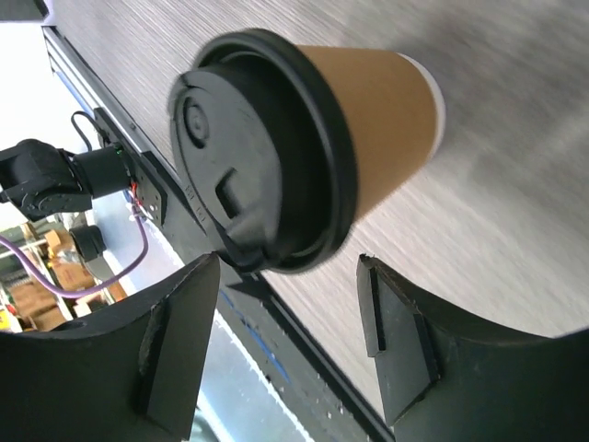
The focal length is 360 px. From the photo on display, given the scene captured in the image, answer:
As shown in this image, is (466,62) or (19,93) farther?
(19,93)

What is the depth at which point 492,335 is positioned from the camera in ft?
0.225

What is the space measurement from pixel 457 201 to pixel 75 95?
2.144 ft

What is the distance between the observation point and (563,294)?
0.514 ft

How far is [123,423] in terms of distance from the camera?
74 mm

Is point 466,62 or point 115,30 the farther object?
point 115,30

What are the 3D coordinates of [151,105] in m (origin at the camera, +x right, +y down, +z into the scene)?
(-0.161, -0.128, 0.398)

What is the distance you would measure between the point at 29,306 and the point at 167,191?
3914 millimetres

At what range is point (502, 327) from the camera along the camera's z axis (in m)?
0.079

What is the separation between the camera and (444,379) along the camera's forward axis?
69 millimetres

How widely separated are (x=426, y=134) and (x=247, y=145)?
81 millimetres

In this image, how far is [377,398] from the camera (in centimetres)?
28.8

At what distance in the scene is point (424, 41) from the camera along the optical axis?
0.160 meters

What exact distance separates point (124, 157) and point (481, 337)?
507 mm

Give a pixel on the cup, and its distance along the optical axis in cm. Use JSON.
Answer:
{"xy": [367, 101], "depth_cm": 12.1}

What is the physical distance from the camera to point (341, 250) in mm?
255

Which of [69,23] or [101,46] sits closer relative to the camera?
[101,46]

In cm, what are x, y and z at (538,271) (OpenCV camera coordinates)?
(10.9, 2.3, 16.0)
